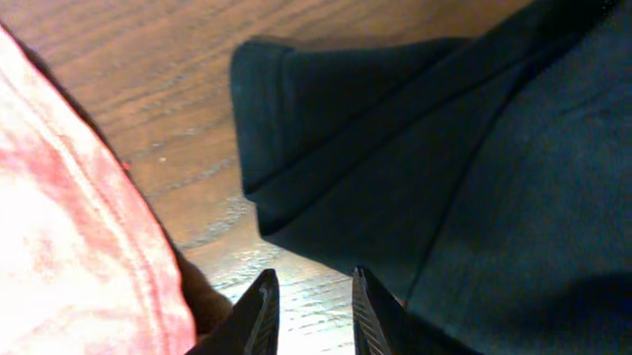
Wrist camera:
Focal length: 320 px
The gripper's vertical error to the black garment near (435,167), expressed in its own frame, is 25 millimeters up.
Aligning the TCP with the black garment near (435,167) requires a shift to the right.
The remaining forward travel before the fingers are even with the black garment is 38 millimeters.
